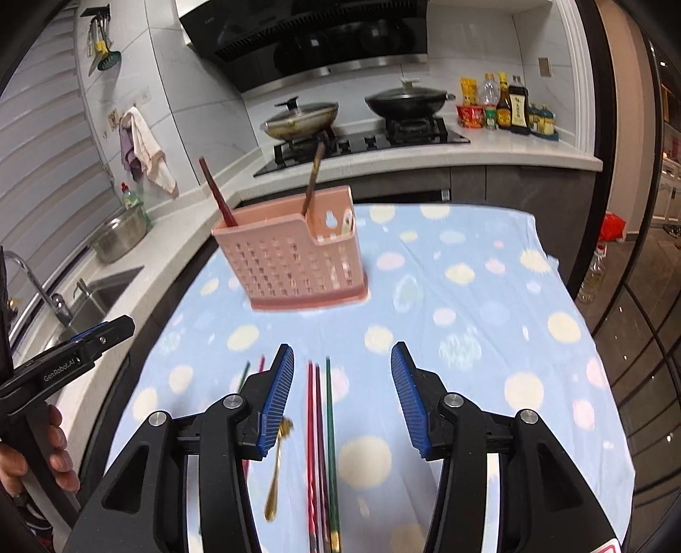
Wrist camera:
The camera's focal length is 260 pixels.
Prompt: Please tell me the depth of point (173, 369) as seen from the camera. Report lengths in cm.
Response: 33.7

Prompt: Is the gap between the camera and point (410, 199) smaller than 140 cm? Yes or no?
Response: yes

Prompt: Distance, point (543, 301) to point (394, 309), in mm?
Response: 218

